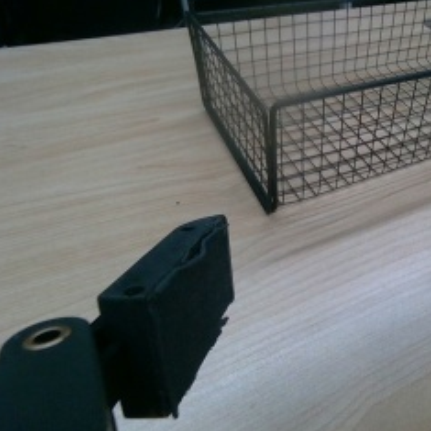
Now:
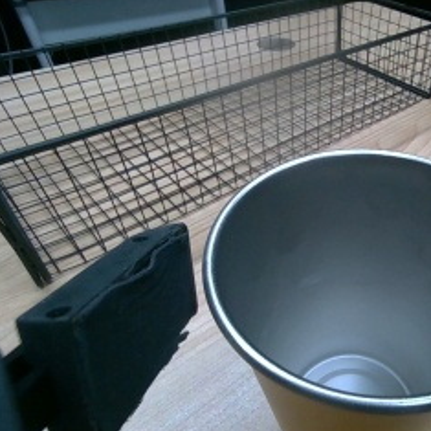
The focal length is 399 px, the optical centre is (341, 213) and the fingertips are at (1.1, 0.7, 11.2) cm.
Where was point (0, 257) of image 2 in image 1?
[232, 182]
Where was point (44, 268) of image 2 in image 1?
[276, 198]
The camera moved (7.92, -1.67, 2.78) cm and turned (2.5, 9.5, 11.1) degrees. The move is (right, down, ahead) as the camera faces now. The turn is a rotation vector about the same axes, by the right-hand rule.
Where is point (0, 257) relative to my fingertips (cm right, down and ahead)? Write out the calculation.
Same point in image 1: (232, 182)
Lens distortion: small
Corrected for the turn = (232, 182) rotated by (-2.5, -9.5, -11.1) degrees = (155, 228)
Disparity in x = 155 − 0 = 155 px
Pixels from centre = 155 − 341 = -186 px
Depth = (focal length × move right − pixels from centre × move ahead) ÷ disparity = (399 × 7.92 − (-186) × 2.78) ÷ 155 = (3160.08 − (-517.08)) ÷ 155 = 3677.16 ÷ 155 = 23.7 cm
Right of the camera ≈ -20.5 cm
Down from the camera ≈ 2.6 cm
From the fingertips = (right, down, depth) − fingertips = (-20.5, 2.6, 23.7) − (1.1, 0.7, 11.2) = (-21.6, 1.9, 12.5) cm
Between the fingers? no
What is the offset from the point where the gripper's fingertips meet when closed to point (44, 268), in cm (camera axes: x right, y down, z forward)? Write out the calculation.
Same point in image 1: (276, 198)
Lens distortion: small
Corrected for the turn = (276, 198) rotated by (-2.5, -9.5, -11.1) degrees = (206, 235)
Disparity in x = 206 − 44 = 162 px
Pixels from centre = 206 − 341 = -135 px
Depth = (focal length × move right − pixels from centre × move ahead) ÷ disparity = (399 × 7.92 − (-135) × 2.78) ÷ 162 = (3160.08 − (-375.3)) ÷ 162 = 3535.38 ÷ 162 = 21.8 cm
Right of the camera ≈ -16.4 cm
Down from the camera ≈ 3.1 cm
From the fingertips = (right, down, depth) − fingertips = (-16.4, 3.1, 21.8) − (1.1, 0.7, 11.2) = (-17.5, 2.4, 10.6) cm
Between the fingers? no
